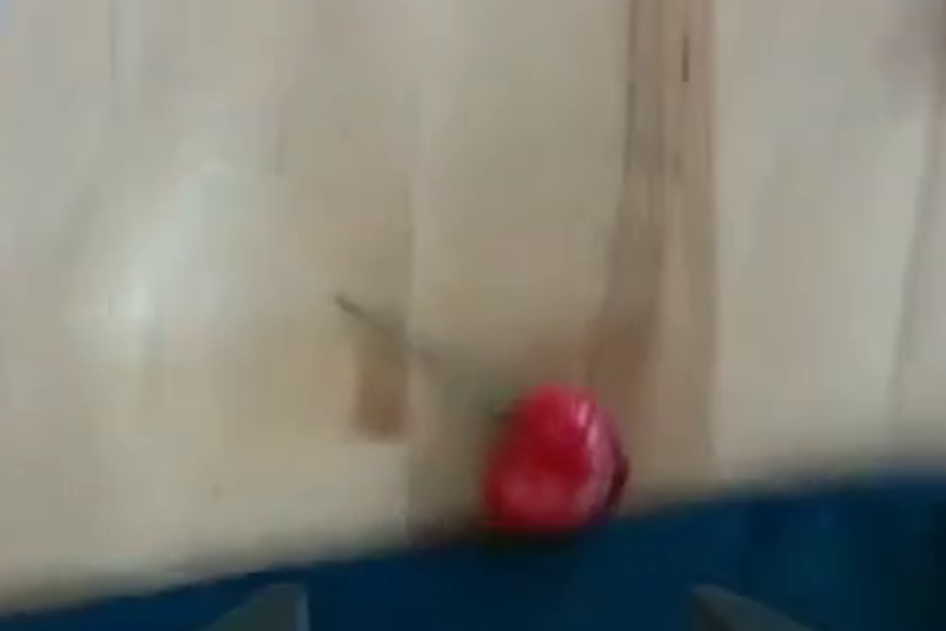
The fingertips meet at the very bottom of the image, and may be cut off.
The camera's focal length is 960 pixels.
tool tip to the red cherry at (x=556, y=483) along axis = 53 mm
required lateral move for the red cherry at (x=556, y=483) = right
